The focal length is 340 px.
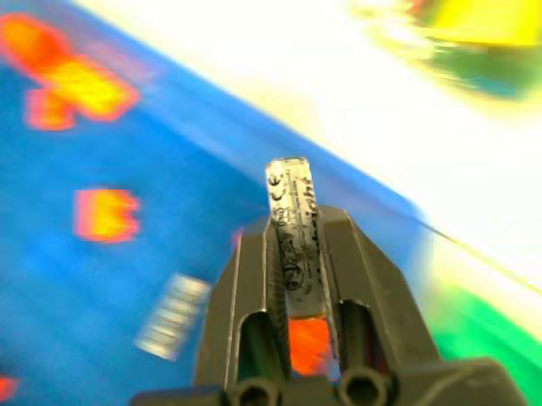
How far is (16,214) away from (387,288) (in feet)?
0.744

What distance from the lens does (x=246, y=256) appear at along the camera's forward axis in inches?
2.99

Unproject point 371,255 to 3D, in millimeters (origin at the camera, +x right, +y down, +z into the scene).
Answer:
(22, 11, 72)

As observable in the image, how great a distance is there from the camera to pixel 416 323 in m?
0.060

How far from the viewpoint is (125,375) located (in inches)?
7.18

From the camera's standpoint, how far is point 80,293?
19.4 centimetres

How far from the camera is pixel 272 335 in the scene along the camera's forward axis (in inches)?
2.58

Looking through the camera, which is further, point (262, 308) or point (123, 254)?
point (123, 254)

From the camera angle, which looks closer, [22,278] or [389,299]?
[389,299]

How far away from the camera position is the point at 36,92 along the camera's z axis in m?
0.234

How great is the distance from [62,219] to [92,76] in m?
0.110

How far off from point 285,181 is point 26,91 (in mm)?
230

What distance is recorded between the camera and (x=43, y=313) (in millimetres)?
188

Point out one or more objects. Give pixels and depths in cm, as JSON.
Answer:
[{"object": "battery", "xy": [290, 207], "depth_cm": 9.9}]

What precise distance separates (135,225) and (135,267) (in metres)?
0.027

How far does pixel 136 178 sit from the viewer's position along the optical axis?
22.6 centimetres

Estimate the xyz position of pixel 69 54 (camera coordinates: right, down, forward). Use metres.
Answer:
(-0.145, -0.109, 0.243)

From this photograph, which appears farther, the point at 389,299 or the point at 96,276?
the point at 96,276
